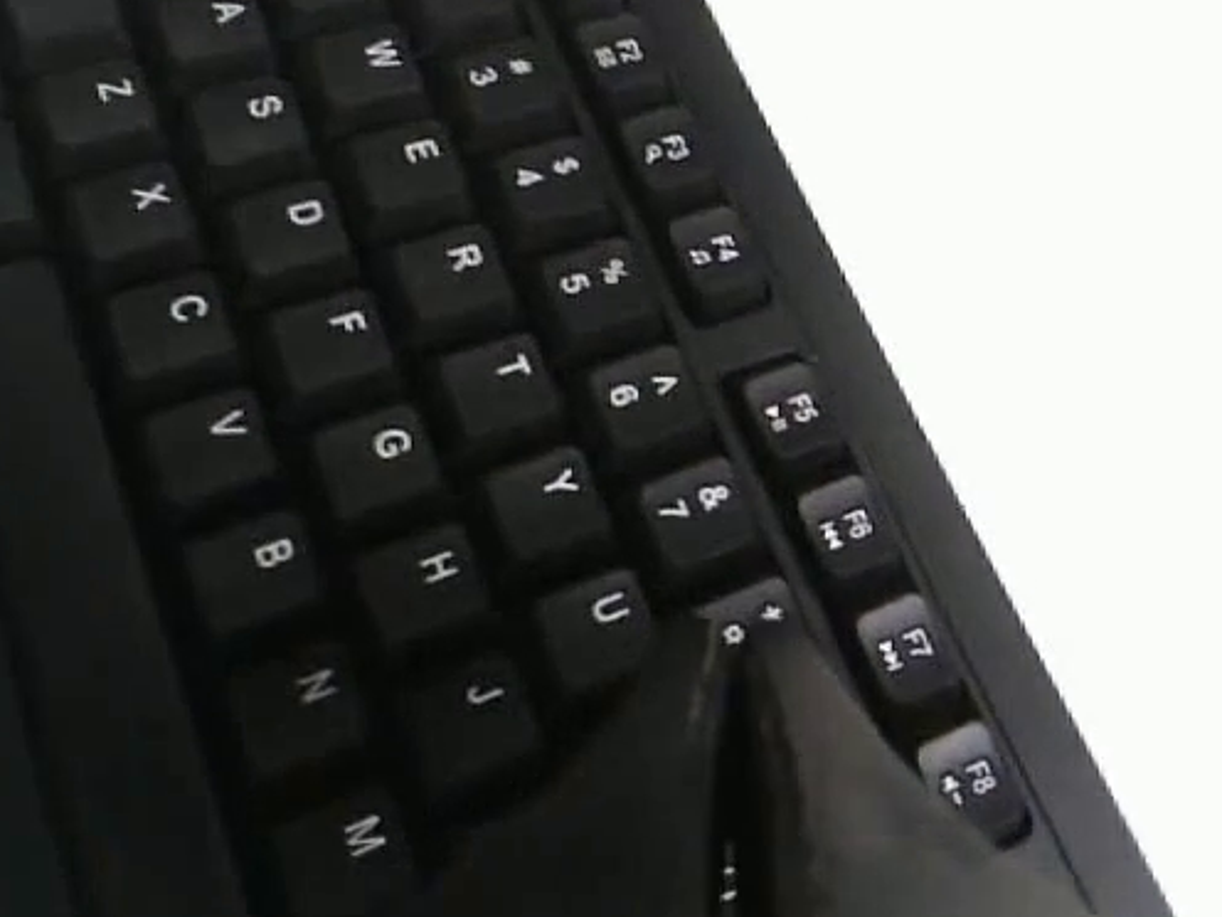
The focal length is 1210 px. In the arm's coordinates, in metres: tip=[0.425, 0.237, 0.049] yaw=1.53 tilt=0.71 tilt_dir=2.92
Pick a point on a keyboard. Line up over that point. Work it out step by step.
Keyboard: at (304, 331)
Going straight down, the gripper lands at: (675, 790)
Error right in the picture ~ -0.053 m
Error up in the picture ~ 0.060 m
Picture right, in the arm's axes = (cos(yaw), sin(yaw)) = (cos(1.53), sin(1.53)) = (0.041, 0.999)
Picture up, in the arm's axes = (-sin(yaw), cos(yaw)) = (-0.999, 0.041)
Move = error right * picture right + error up * picture up = -0.053 * (0.041, 0.999) + 0.060 * (-0.999, 0.041) = (-0.062, -0.050) m
Target = tip + move = (0.425, 0.237) + (-0.062, -0.050) = (0.363, 0.187) m
Length of the move = sqrt((-0.062)**2 + (-0.050)**2) = 0.080 m
Lined up before the move (within 0.02 m)? 0.080 >= 0.02, so no
